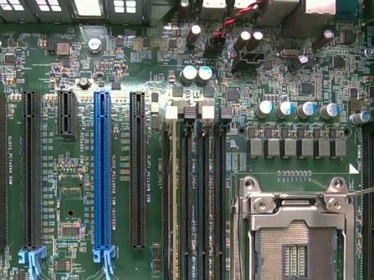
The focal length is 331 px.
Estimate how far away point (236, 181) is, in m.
0.20
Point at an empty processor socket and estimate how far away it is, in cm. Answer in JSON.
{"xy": [297, 247], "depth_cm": 19.9}
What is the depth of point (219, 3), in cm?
18.4
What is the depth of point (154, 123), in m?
0.20
